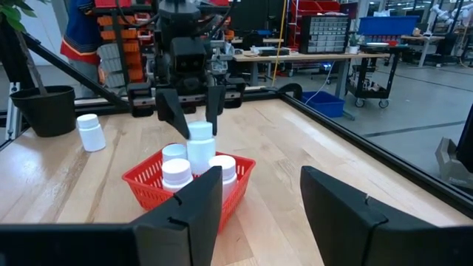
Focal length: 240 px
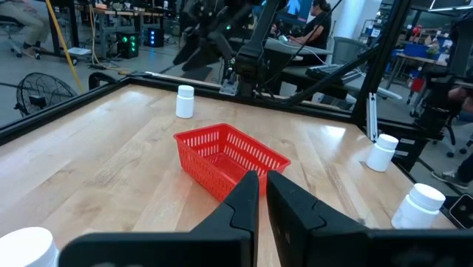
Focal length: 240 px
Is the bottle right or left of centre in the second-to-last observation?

left

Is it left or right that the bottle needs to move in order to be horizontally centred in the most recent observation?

left

